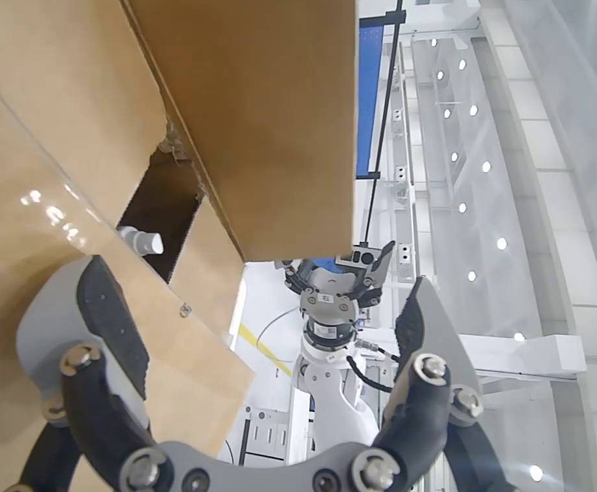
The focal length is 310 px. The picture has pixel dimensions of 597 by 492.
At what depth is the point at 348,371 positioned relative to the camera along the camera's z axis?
1.369 ft

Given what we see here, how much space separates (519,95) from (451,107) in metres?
1.521

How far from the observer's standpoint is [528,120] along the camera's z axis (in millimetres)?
6524

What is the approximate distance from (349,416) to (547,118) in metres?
8.207

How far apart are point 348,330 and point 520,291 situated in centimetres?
722.3

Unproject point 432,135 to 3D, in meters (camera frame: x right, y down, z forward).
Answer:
(3.146, -2.625, 7.862)

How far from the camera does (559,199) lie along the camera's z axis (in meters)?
5.946

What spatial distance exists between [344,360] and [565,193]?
7410 mm

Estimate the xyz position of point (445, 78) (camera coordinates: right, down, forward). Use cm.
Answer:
(359.1, -413.2, 816.2)

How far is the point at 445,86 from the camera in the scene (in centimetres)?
810.0

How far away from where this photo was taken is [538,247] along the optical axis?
6250mm

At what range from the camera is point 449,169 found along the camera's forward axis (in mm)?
7616

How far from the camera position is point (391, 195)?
7.331m

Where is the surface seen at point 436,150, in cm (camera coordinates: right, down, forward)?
(321.2, -223.8, 776.2)

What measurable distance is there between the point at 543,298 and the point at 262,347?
5.567m

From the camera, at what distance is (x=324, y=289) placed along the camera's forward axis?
36.8 centimetres

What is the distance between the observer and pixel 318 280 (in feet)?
1.217
